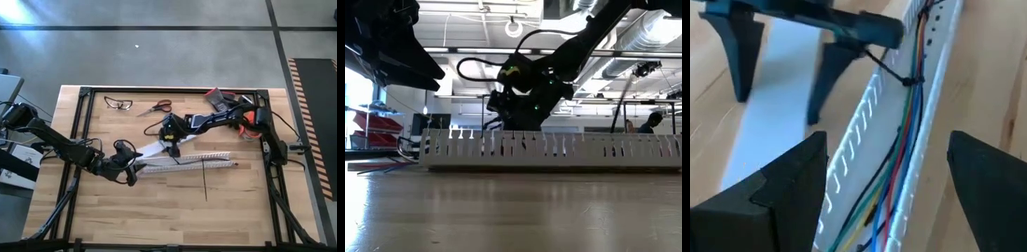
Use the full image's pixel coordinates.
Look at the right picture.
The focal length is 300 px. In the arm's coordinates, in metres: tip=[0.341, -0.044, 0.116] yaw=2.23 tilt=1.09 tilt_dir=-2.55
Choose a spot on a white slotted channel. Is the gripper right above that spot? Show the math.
White slotted channel: at (880, 101)
Where the gripper would land: (851, 247)
Gap right in the image: about 0.024 m
Gap up in the image: about 0.128 m
Image right, in the arm's axes = (cos(yaw), sin(yaw)) = (cos(2.23), sin(2.23)) = (-0.612, 0.790)
Image up, in the arm's axes = (-sin(yaw), cos(yaw)) = (-0.790, -0.612)
Move = gap right * image right + gap up * image up = 0.024 * (-0.612, 0.790) + 0.128 * (-0.790, -0.612) = (-0.116, -0.059) m
Goal = tip + move = (0.341, -0.044) + (-0.116, -0.059) = (0.225, -0.103) m
Distance to move = sqrt((-0.116)^2 + (-0.059)^2) = 0.130 m
Lined up (within 0.02 m)? 0.130 >= 0.02, so no
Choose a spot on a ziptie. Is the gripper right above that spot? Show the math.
Ziptie: at (909, 81)
Where the gripper would land: (851, 247)
Gap right in the image: about 0.055 m
Gap up in the image: about 0.154 m
Image right, in the arm's axes = (cos(yaw), sin(yaw)) = (cos(2.23), sin(2.23)) = (-0.612, 0.790)
Image up, in the arm's axes = (-sin(yaw), cos(yaw)) = (-0.790, -0.612)
Move = gap right * image right + gap up * image up = 0.055 * (-0.612, 0.790) + 0.154 * (-0.790, -0.612) = (-0.155, -0.051) m
Goal = tip + move = (0.341, -0.044) + (-0.155, -0.051) = (0.186, -0.095) m
Distance to move = sqrt((-0.155)^2 + (-0.051)^2) = 0.163 m
Lined up (within 0.02 m)? 0.163 >= 0.02, so no
